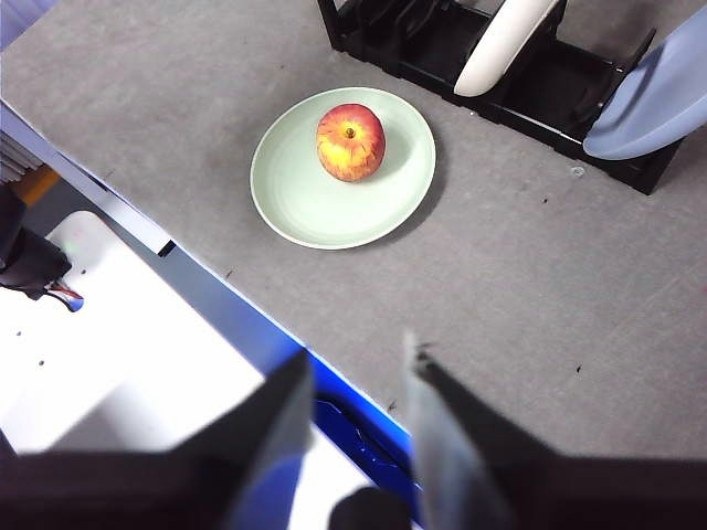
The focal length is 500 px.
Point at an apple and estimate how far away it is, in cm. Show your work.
Position in the image: (349, 131)
Endpoints: (350, 104), (350, 181)
Size in pixels = 181 - 104 = 77 px
Actual size: about 7.4 cm
Depth = focal length * actual size / size in pixels = 500 * 7.4 / 77 = 48.1 cm
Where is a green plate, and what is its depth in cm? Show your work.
Position in the image: (317, 210)
Endpoints: (258, 210), (427, 126)
Size in pixels = sqrt((427 - 258)^2 + (210 - 126)^2) = 189 px
Actual size: about 19.8 cm
Depth = focal length * actual size / size in pixels = 500 * 19.8 / 189 = 52.4 cm
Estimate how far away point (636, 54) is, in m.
0.48
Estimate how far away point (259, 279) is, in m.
0.51
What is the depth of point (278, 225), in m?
0.51
